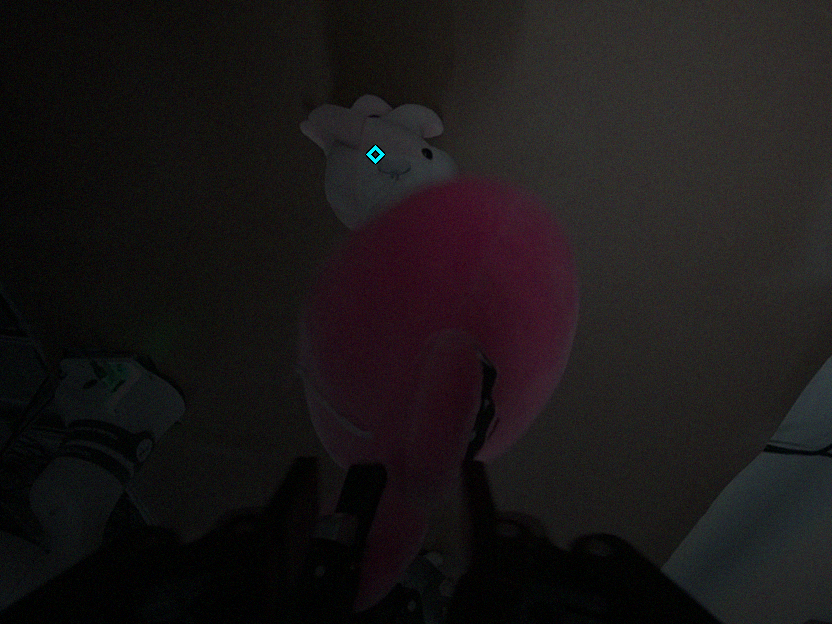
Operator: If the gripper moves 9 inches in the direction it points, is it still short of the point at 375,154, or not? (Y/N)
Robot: Y
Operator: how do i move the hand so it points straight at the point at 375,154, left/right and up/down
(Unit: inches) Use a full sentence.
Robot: For a straight-on approach to the point at 375,154, shift the end effector 1.3 inches to the left and 7.5 inches up.
